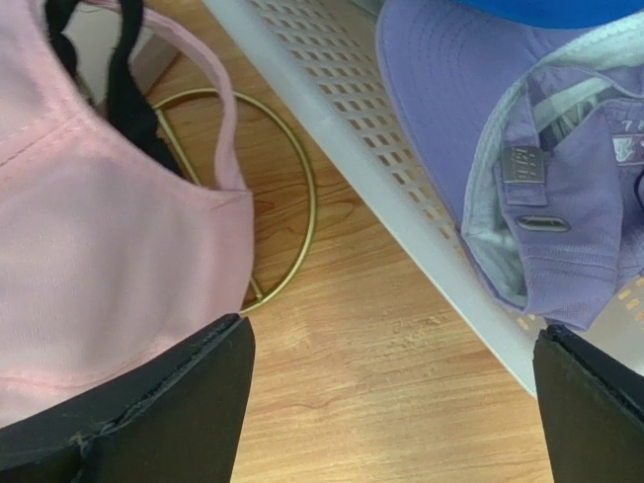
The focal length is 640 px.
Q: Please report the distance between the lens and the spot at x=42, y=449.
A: 7.7 cm or so.
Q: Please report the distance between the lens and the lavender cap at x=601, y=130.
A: 28.5 cm or so.
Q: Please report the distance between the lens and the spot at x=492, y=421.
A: 35.9 cm or so.
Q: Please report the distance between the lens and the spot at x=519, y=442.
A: 35.4 cm or so.
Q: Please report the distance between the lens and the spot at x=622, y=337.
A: 26.1 cm or so.
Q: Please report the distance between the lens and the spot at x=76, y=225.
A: 19.9 cm or so.
